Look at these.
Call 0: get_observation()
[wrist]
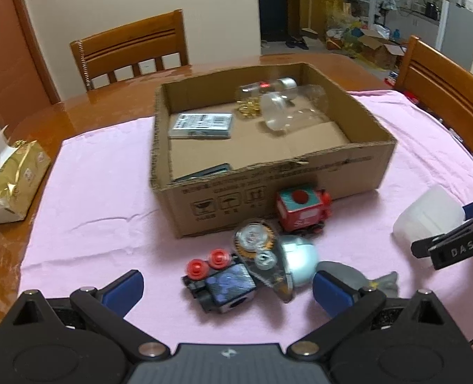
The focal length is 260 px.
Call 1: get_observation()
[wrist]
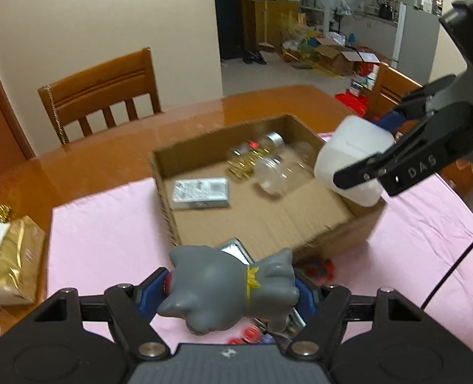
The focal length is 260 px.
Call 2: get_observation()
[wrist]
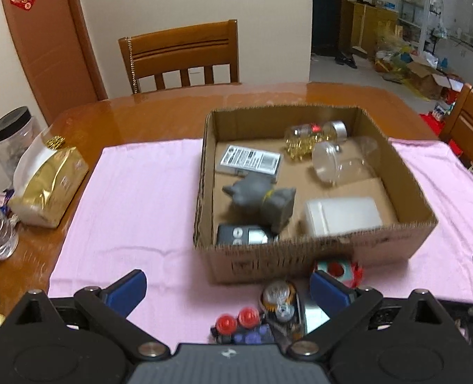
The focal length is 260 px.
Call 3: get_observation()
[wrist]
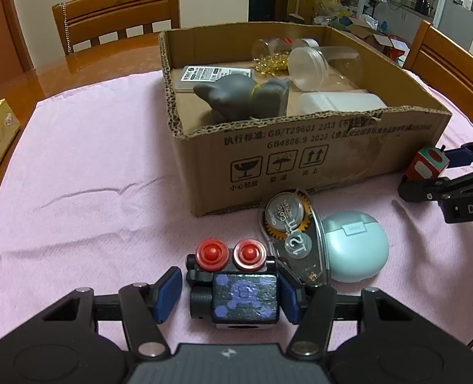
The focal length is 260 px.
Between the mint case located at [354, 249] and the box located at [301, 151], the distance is 72 millimetres.
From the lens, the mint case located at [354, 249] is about 153 millimetres away.
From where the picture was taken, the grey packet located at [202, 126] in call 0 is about 360 millimetres away.
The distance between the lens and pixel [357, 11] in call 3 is 2874 millimetres.
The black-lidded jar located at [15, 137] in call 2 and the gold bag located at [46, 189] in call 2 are 140 millimetres apart.
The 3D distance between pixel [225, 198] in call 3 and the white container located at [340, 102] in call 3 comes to 125 millimetres.
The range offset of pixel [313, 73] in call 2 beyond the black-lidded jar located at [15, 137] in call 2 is 2306 millimetres.
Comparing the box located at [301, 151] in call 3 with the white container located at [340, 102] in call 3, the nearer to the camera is the box.
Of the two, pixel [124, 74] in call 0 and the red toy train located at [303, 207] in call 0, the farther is pixel [124, 74] in call 0.
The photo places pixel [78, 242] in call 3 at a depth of 171 millimetres.
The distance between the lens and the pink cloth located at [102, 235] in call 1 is 362 millimetres.
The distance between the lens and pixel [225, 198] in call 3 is 179 millimetres.
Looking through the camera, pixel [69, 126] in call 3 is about 265 millimetres away.
